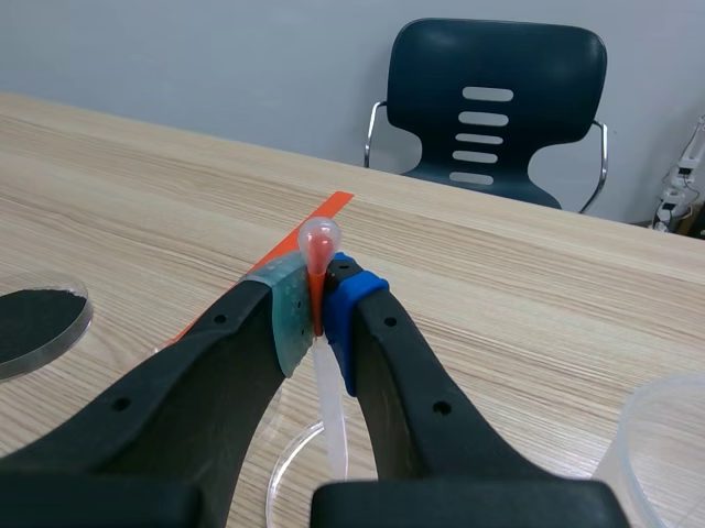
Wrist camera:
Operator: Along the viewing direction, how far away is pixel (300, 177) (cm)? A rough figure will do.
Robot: I'd say 46 cm.
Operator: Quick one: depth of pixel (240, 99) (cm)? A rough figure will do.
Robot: Estimated at 100 cm.
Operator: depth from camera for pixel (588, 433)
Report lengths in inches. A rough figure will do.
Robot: Its depth is about 9 in.
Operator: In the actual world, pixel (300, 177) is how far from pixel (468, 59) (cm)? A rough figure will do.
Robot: 61 cm
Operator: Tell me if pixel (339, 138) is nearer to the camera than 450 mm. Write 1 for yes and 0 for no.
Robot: 0
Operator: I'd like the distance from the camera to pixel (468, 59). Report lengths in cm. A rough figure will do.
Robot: It's 88 cm away.
